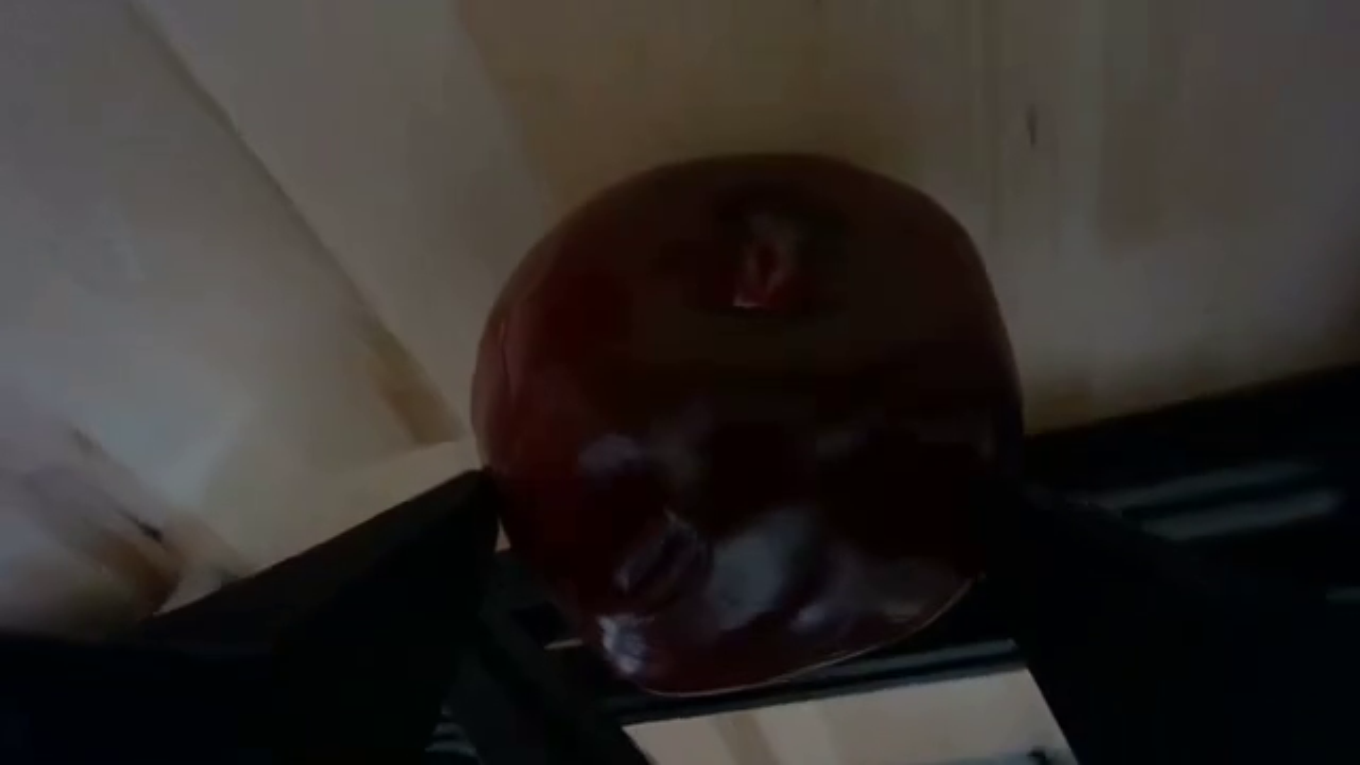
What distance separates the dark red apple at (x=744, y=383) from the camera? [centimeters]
around 8.8cm
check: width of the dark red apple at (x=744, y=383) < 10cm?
yes
